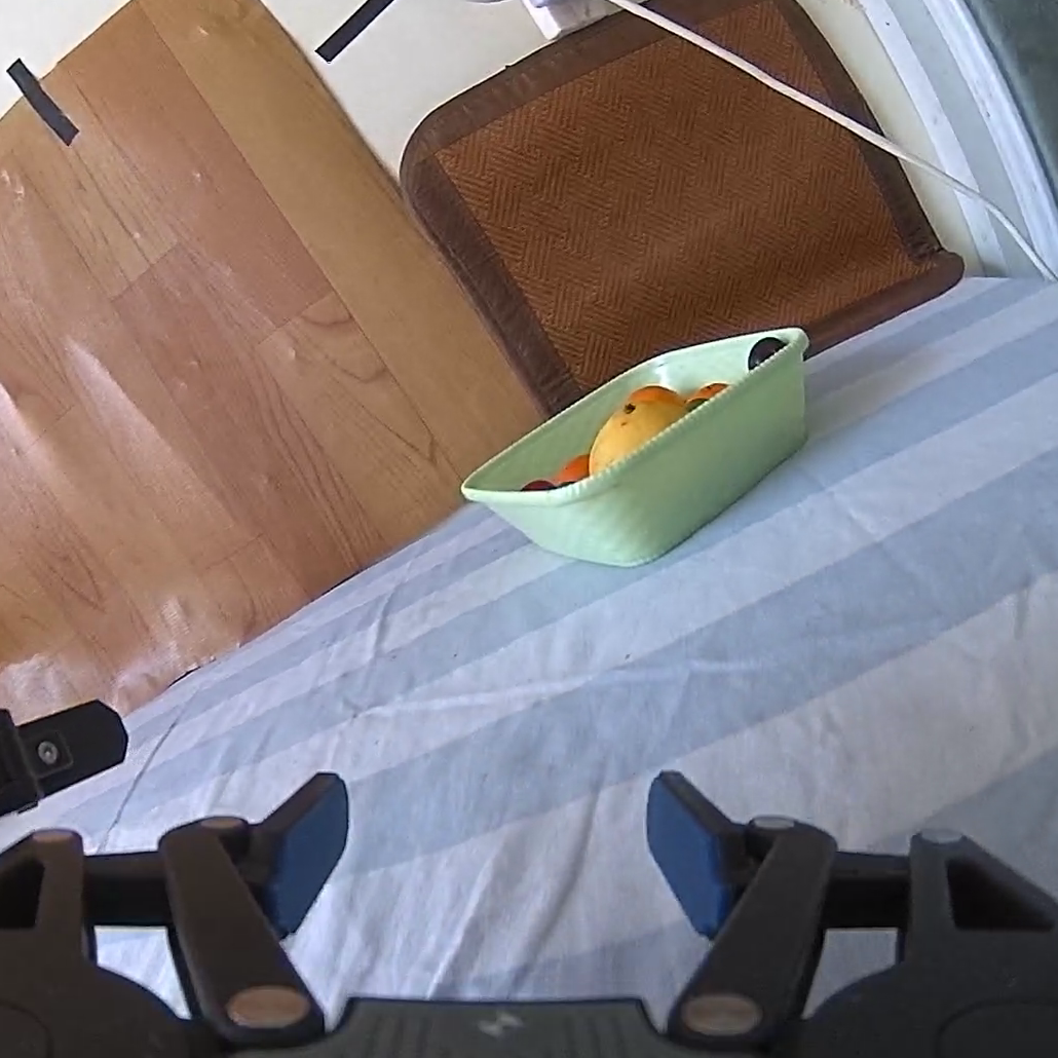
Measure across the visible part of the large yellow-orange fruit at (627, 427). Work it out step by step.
Real span ≈ 4.5 cm
Endpoints: (590, 453), (667, 400)
Apparent span = √((667 − 590)² + (453 − 400)²) = 93 px
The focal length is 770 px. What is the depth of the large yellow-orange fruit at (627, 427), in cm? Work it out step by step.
Depth = focal length × real span / apparent span = 770 × 4.5 / 93 = 37.3 cm
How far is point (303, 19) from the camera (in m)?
0.493
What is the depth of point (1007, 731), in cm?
17.0
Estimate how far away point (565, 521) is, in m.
0.356
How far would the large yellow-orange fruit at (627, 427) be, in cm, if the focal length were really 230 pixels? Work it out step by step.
Depth = focal length × real span / apparent span = 230 × 4.5 / 93 = 11.1 cm
